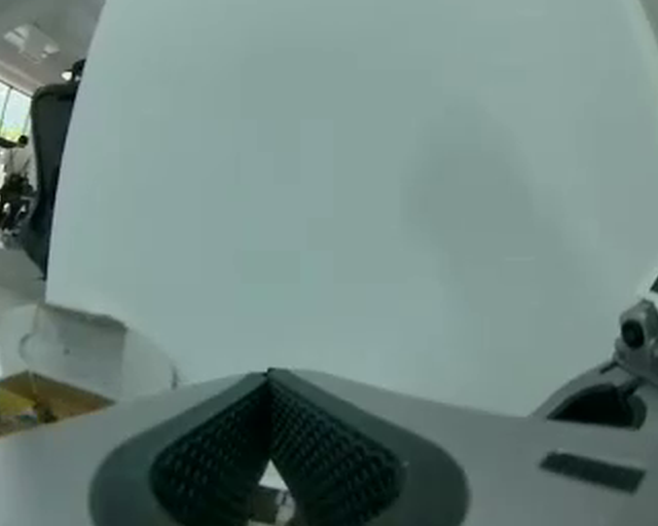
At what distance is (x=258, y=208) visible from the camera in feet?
1.71

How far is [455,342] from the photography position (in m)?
0.52

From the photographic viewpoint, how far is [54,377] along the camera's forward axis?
509 millimetres

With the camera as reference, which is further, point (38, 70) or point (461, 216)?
point (38, 70)

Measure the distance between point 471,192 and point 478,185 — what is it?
1.6 cm

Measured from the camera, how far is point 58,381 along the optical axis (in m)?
0.51

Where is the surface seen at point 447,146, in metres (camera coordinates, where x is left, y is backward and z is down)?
(-0.208, -0.504, -0.192)

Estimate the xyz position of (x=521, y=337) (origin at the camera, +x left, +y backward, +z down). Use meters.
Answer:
(-0.332, -0.513, 0.134)

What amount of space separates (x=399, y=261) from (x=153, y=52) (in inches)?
26.85

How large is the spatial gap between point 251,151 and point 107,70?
1.483ft

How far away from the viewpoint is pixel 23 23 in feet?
5.47

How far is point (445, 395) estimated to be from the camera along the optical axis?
0.52m

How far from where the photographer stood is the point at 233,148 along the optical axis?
51.9 centimetres

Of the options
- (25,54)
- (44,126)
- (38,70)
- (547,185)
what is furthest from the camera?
(38,70)

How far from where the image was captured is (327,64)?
50.6cm

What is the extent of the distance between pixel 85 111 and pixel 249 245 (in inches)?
21.06

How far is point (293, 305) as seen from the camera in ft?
1.72

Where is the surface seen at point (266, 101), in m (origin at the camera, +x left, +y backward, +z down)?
(0.109, -0.513, -0.298)

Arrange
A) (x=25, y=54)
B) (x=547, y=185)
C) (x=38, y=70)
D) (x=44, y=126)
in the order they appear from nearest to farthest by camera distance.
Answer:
(x=547, y=185), (x=44, y=126), (x=25, y=54), (x=38, y=70)

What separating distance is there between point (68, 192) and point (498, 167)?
88.3 centimetres

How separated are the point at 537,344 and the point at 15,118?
20.459 ft

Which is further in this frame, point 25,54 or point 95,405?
point 25,54
